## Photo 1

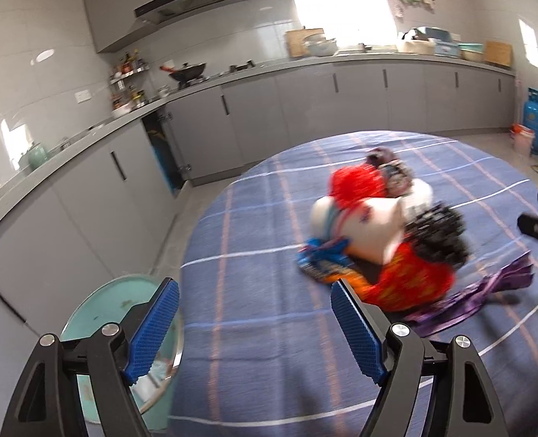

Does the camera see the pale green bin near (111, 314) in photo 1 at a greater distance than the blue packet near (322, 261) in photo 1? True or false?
True

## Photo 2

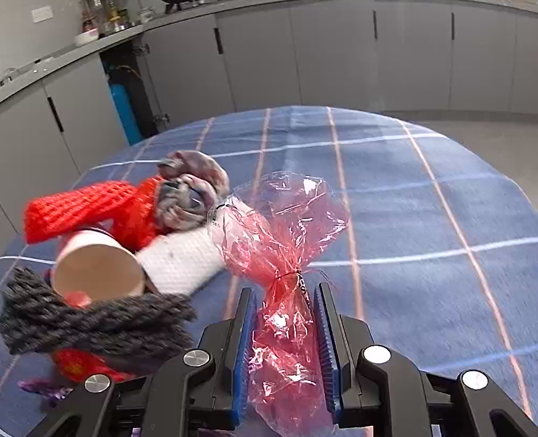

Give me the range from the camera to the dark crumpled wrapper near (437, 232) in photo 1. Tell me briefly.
About 13.0 cm from the camera.

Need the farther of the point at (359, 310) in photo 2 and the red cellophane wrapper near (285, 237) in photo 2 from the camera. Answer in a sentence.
The farther one is the point at (359, 310) in photo 2.

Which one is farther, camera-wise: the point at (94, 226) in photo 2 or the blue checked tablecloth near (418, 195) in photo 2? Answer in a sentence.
The blue checked tablecloth near (418, 195) in photo 2 is the farther one.

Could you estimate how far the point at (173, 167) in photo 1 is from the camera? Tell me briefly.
About 178.3 cm.

